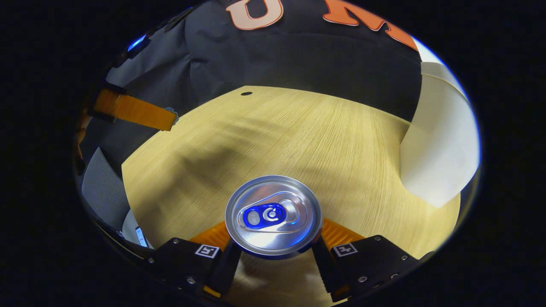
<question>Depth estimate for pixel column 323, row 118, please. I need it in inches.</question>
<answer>Approx. 12.7 in</answer>
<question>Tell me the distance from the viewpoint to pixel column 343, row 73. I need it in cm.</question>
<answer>Approx. 33.2 cm</answer>
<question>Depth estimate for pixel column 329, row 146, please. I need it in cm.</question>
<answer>Approx. 24.7 cm</answer>
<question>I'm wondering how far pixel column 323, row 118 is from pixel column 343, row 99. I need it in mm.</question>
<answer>Approx. 201 mm</answer>
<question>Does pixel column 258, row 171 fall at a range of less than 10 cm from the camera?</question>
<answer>No</answer>
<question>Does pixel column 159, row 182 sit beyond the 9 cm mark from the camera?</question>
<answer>Yes</answer>
